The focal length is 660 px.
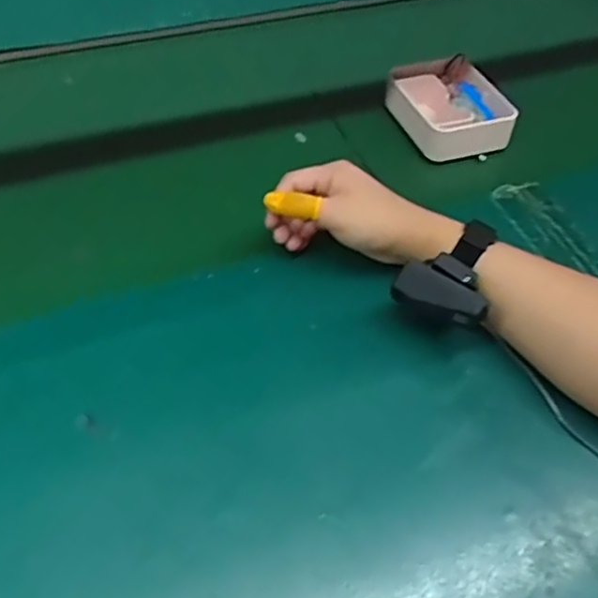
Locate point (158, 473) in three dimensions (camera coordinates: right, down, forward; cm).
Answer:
(-9.8, 12.3, 47.3)

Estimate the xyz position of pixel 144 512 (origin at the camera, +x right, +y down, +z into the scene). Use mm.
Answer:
(-105, 146, 461)

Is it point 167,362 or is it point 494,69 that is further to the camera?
point 494,69

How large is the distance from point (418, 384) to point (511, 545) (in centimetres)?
13.1

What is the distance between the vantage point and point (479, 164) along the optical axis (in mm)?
672

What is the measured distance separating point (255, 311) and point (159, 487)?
154mm

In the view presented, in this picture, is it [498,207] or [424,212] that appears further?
[498,207]

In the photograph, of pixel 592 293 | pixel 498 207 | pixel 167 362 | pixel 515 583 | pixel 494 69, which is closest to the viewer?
pixel 515 583

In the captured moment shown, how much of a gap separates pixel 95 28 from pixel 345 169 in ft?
1.806

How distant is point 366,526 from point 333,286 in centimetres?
19.1

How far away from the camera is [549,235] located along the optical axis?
600 mm

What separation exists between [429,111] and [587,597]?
468 mm

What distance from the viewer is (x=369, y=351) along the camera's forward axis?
1.706ft

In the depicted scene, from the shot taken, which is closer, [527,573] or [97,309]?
[527,573]

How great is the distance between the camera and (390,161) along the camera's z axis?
68.5 cm

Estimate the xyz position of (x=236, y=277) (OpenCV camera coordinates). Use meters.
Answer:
(-0.052, -0.018, 0.555)

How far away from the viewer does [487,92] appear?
27.43 inches

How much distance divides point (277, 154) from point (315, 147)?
0.042 m

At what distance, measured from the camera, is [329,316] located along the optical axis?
533mm

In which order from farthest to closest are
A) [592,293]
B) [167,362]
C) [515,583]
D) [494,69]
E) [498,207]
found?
[494,69] → [498,207] → [167,362] → [592,293] → [515,583]

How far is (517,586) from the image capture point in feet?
1.368

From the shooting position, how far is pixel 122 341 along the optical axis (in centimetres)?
52.3

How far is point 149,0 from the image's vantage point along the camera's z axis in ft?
2.959
